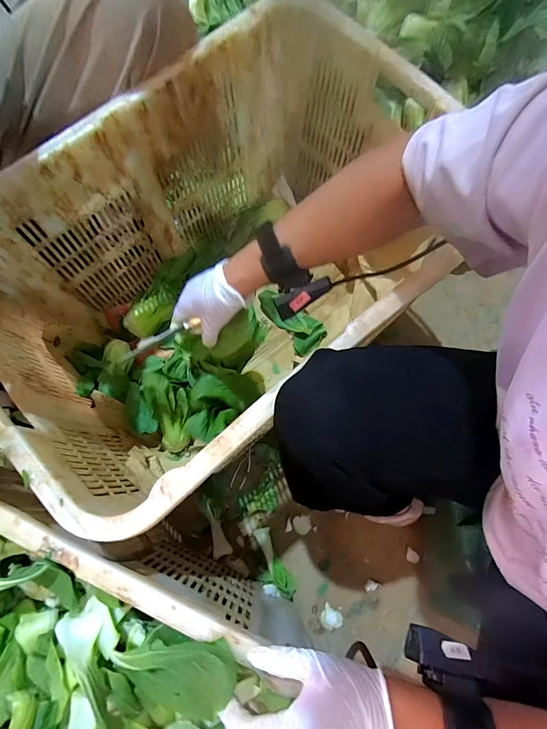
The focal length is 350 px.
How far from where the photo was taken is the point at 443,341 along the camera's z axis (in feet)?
2.588

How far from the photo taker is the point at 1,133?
51.7cm

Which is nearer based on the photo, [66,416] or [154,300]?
[66,416]

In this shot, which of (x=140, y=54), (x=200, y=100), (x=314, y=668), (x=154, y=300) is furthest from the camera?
(x=154, y=300)

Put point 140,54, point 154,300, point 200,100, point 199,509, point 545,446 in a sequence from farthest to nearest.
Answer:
1. point 154,300
2. point 199,509
3. point 200,100
4. point 140,54
5. point 545,446

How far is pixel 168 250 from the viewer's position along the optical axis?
0.734 m

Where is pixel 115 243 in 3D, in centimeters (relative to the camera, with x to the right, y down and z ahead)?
(-27.9, -20.2, 63.6)

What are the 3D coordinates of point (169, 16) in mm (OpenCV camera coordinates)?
(-128, -415, 479)

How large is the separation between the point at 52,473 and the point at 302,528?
462 millimetres

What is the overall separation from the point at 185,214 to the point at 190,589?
63.9cm

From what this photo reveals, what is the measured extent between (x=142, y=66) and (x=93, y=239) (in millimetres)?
243

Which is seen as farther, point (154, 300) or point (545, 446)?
point (154, 300)

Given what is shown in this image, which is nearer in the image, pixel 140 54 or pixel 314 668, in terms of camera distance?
pixel 314 668

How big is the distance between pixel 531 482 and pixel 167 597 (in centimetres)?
31.7

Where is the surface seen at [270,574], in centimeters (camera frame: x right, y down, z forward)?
(-0.8, 38.8, 60.7)

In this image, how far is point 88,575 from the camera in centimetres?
31.1

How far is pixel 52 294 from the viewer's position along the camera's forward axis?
59.7cm

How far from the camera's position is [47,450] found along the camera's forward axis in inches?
14.68

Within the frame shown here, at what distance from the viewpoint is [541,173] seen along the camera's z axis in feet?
0.723

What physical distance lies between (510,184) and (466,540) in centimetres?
44.9

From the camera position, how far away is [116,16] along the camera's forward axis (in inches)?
18.39

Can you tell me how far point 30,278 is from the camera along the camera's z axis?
552 millimetres

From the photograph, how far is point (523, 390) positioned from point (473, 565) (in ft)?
1.089
